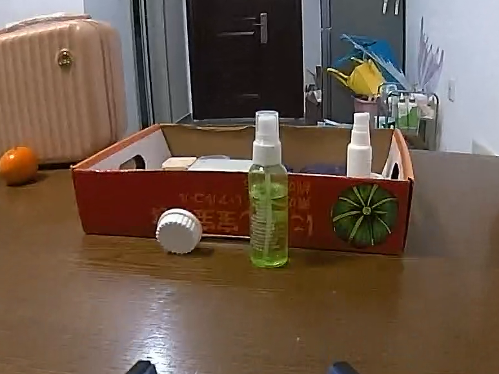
Would the green spray bottle at (269, 206) make it through a 20 millimetres-wide passage? Answer: no
Please compare the white spray bottle at (359, 148) and the white round jar and say which is nearer to the camera. Answer: the white round jar
Measured side to side, is the white round jar larger than 30 millimetres? Answer: yes
Estimate the actual length of the green spray bottle at (269, 206). Answer: 131 millimetres
Of the red cardboard box and the green spray bottle at (269, 206), which sits deeper in the scene? Answer: the red cardboard box
